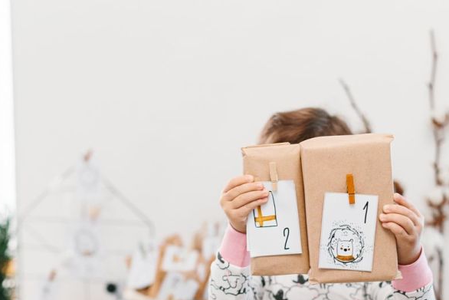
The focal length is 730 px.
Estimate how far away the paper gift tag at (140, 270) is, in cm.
157.3
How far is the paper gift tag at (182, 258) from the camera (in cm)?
154.7
